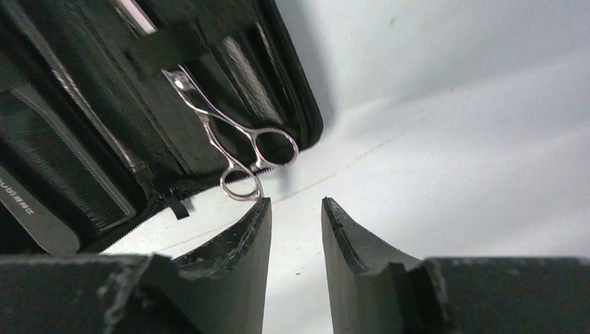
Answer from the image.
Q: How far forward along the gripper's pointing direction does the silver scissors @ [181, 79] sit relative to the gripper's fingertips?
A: around 6 centimetres
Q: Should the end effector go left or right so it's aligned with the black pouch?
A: left
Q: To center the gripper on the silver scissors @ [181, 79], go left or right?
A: left
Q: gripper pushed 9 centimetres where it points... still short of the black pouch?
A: no
